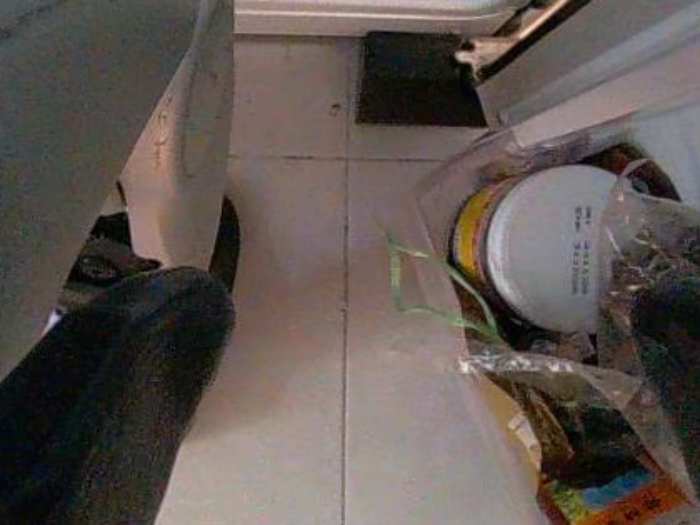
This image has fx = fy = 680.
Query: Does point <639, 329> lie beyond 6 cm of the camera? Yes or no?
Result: Yes.
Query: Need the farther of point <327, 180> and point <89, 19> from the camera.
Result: Point <327, 180>.
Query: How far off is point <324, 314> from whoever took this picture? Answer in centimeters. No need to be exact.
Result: About 59 cm.
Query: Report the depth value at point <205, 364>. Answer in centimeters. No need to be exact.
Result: About 10 cm.
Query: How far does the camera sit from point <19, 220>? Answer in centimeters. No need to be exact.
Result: About 10 cm.
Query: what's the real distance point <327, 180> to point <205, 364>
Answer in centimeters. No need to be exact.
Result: About 50 cm.
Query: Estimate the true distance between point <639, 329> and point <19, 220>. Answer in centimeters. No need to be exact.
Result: About 10 cm.
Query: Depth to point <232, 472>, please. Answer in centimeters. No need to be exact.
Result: About 57 cm.
